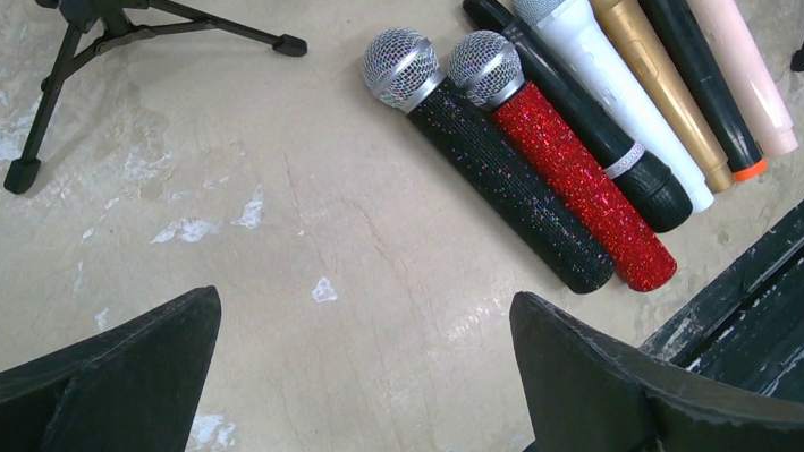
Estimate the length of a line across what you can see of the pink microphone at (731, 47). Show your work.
True span ≈ 3.3 cm
Opposite edges: (714, 55), (752, 38)
Apparent span = √((752 - 714)² + (55 - 38)²) = 42 px
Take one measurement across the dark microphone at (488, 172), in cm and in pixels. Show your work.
True span ≈ 23.1 cm
Opposite edges: (375, 37), (589, 291)
Apparent span = √((589 - 375)² + (291 - 37)²) = 332 px
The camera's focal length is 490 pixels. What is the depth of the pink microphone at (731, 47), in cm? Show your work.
Depth = focal length × true span / apparent span = 490 × 3.3 / 42 = 38.5 cm
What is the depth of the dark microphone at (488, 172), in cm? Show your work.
Depth = focal length × true span / apparent span = 490 × 23.1 / 332 = 34.1 cm
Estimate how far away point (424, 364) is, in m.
0.343
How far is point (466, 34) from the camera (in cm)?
37.7
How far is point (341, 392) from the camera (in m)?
0.325
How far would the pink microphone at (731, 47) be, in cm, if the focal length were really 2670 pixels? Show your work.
Depth = focal length × true span / apparent span = 2670 × 3.3 / 42 = 209.8 cm
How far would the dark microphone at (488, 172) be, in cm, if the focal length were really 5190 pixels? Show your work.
Depth = focal length × true span / apparent span = 5190 × 23.1 / 332 = 361.1 cm
